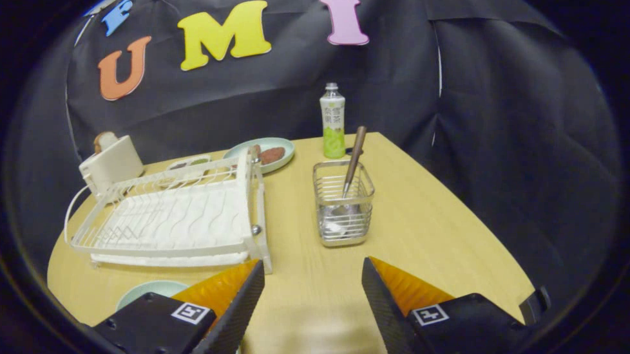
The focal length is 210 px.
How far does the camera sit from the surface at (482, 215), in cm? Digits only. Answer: 59.8
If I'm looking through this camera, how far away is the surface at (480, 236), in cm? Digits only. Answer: 23.5
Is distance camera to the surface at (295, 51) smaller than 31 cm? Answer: No
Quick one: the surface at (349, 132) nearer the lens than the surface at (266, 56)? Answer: No
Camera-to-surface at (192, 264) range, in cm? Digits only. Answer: 21.4
